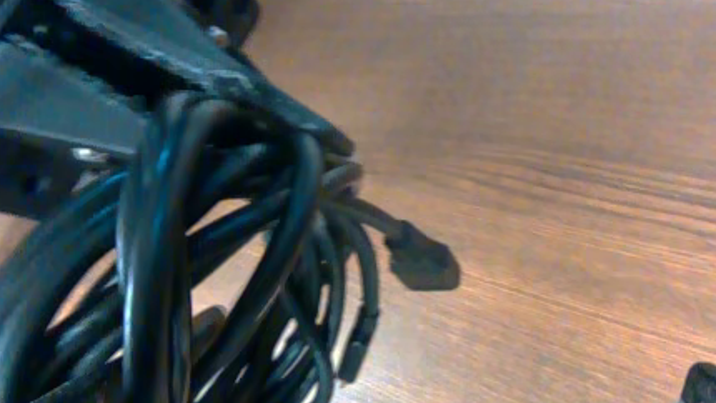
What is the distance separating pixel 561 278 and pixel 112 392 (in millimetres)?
322

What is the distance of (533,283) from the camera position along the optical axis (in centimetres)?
36.7

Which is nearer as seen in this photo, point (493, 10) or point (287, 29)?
point (493, 10)

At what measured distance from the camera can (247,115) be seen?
0.123 metres

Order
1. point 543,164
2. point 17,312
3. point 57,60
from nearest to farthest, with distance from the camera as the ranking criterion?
1. point 17,312
2. point 57,60
3. point 543,164

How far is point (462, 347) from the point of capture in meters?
0.384

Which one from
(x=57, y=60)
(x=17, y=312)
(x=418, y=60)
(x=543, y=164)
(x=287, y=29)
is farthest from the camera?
(x=287, y=29)

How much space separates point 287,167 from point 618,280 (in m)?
0.285

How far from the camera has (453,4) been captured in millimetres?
508

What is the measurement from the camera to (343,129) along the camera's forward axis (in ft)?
1.761

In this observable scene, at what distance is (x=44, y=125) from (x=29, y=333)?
0.156 feet

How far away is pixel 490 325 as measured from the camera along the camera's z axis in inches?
14.81

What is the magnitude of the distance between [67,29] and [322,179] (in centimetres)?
7.5

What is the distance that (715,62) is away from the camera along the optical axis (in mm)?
342

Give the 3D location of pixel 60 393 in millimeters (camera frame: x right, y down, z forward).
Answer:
(-41, 27, 81)

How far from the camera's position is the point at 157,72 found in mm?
133

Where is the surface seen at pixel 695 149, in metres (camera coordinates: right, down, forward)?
(0.222, -0.035, 0.331)

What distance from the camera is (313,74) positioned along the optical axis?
0.594 m

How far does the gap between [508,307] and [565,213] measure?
3.05 inches

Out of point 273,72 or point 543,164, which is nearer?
point 543,164

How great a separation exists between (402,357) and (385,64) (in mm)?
282

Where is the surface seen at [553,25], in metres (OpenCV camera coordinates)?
(0.163, -0.146, 0.431)

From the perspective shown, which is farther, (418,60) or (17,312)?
(418,60)
